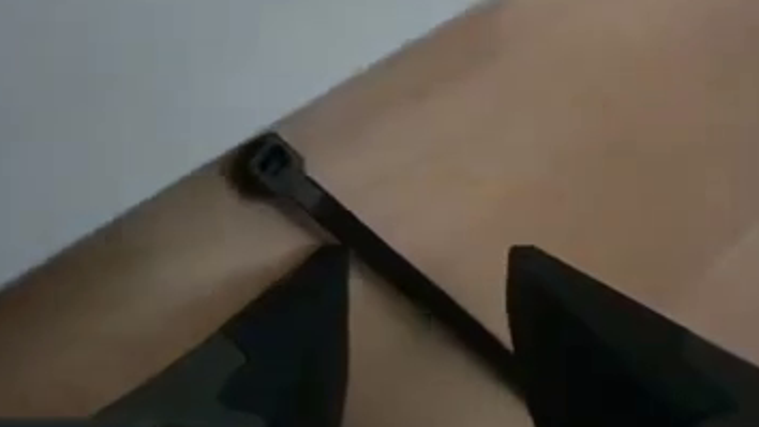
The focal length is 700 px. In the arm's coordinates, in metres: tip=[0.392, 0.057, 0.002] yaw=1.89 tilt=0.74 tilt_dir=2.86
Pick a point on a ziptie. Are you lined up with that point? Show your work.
Ziptie: pixel (369, 254)
Going straight down, the gripper lands at: (428, 277)
Offset right in the image ~ -0.010 m
Offset up in the image ~ 0.003 m
Image right, in the arm's axes = (cos(yaw), sin(yaw)) = (cos(1.89), sin(1.89)) = (-0.314, 0.949)
Image up, in the arm's axes = (-sin(yaw), cos(yaw)) = (-0.949, -0.314)
Move = offset right * image right + offset up * image up = -0.010 * (-0.314, 0.949) + 0.003 * (-0.949, -0.314) = (0.000, -0.010) m
New position = tip + move = (0.392, 0.057) + (0.000, -0.010) = (0.392, 0.047) m
Length of the move = sqrt(0.000**2 + (-0.010)**2) = 0.010 m
Lined up (within 0.02 m)? 0.010 < 0.02, so yes
